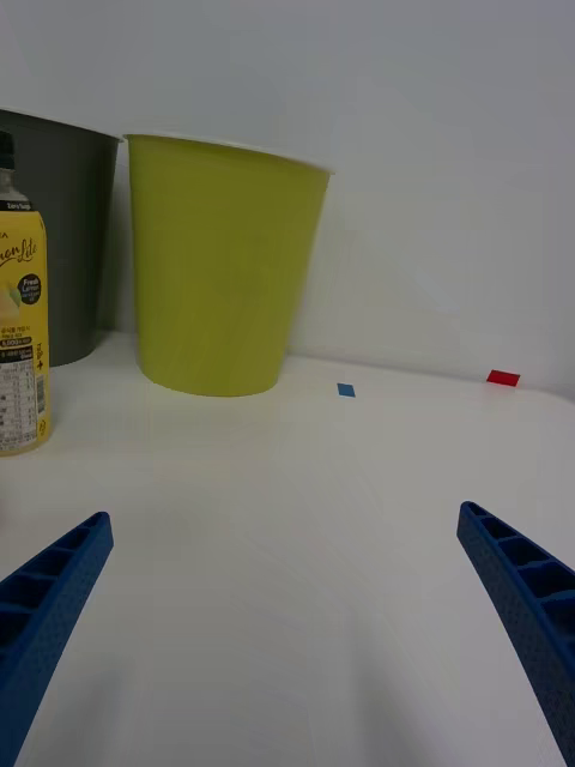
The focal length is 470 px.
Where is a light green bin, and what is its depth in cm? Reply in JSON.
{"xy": [222, 259], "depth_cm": 41.6}
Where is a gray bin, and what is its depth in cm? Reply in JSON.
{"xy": [71, 180], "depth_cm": 41.0}
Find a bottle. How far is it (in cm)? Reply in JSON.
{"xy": [24, 392], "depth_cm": 31.3}
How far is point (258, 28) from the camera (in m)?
0.488
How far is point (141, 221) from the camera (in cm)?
42.9
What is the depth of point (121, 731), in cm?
17.6
